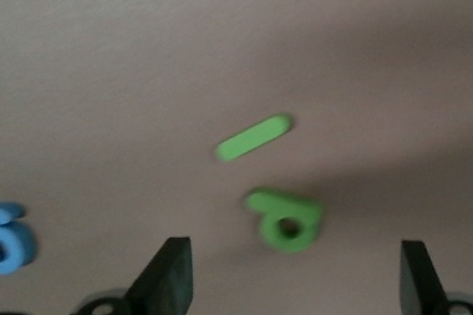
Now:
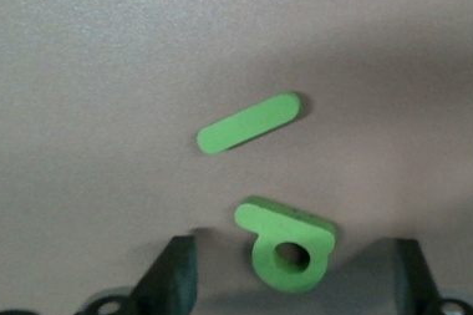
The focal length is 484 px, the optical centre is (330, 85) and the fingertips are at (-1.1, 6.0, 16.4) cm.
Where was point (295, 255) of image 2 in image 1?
[293, 226]
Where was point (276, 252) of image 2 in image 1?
[279, 224]
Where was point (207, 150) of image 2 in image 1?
[222, 158]
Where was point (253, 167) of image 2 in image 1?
[257, 167]
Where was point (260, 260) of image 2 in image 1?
[267, 231]
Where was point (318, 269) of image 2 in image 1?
[310, 234]
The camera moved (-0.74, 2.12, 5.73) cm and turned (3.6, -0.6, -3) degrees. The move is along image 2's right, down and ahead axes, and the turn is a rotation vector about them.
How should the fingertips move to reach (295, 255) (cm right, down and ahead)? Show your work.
Same point in image 1: (293, 226)
Lens distortion: small
With the camera's turn undone = (293, 226) rotated by (-3.6, 0.6, 3) degrees = (289, 257)
Disparity in x = 289 - 295 = -6 px, too small to triangulate
Estimated depth: about 15.6 cm
Right of the camera = (x - centre x) * depth / focal length = (295 - 330) * 15.6 / 484 = -1.1 cm
Down from the camera = (y - centre y) * depth / focal length = (255 - 85) * 15.6 / 484 = 5.5 cm
Offset = (right, down, depth) - fingertips = (-1.1, 5.5, 15.6) - (-1.1, 6.0, 16.4) = (0.0, -0.5, -0.8) cm
Would the fingertips close on that exact spot? yes
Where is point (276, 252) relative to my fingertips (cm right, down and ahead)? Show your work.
Same point in image 1: (279, 224)
Lens distortion: small
With the camera's turn undone = (279, 224) rotated by (-3.6, 0.6, 3) degrees = (275, 255)
Disparity in y = 255 - 252 = 3 px, too small to triangulate
Estimated depth: about 15.4 cm
Right of the camera = (x - centre x) * depth / focal length = (276 - 330) * 15.4 / 484 = -1.7 cm
Down from the camera = (y - centre y) * depth / focal length = (252 - 85) * 15.4 / 484 = 5.3 cm
Offset = (right, down, depth) - fingertips = (-1.7, 5.3, 15.4) - (-1.1, 6.0, 16.4) = (-0.6, -0.7, -1.0) cm
Would the fingertips close on that exact spot? yes
